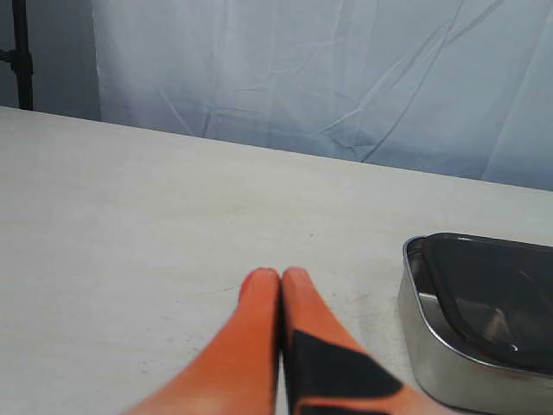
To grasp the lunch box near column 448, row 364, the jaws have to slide right.
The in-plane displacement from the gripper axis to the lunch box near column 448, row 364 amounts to 12.3cm to the right and 15.4cm down.
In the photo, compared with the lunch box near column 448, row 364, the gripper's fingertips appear higher.
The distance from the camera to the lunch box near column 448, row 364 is 30.7cm.
